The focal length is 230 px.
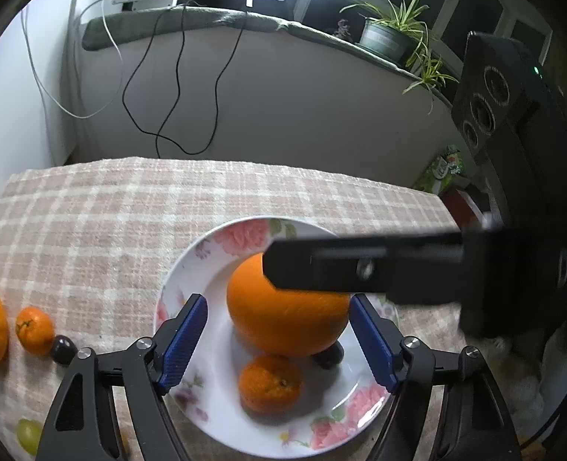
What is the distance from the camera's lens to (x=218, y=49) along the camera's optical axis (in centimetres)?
32.8

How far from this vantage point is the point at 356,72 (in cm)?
43.2

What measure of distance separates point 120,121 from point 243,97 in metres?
0.284

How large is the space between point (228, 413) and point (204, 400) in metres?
0.016

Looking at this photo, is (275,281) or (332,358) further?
(332,358)

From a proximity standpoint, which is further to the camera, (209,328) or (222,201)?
(222,201)

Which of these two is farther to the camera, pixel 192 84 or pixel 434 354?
pixel 192 84

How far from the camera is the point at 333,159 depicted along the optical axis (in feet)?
2.157

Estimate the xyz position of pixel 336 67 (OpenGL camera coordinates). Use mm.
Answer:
(123, 375, -417)

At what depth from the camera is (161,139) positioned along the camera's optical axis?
17.47 inches

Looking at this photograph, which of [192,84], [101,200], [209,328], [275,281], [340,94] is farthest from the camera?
[340,94]

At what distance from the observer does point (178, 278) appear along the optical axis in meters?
0.133

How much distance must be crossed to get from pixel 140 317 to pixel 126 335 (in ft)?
0.060

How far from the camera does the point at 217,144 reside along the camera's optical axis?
52.6 centimetres

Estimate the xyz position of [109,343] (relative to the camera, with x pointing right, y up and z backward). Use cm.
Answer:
(-12.4, -8.0, -11.3)

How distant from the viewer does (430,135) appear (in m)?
0.633

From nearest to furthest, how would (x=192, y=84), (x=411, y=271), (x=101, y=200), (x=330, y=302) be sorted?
(x=411, y=271) < (x=330, y=302) < (x=101, y=200) < (x=192, y=84)

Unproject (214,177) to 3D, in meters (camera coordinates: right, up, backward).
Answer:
(-0.077, 0.060, -0.244)

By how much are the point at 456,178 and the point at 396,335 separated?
907 millimetres

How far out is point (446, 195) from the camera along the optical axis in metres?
0.737

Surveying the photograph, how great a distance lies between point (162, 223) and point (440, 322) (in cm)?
32.3

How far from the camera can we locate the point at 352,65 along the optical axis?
0.417m
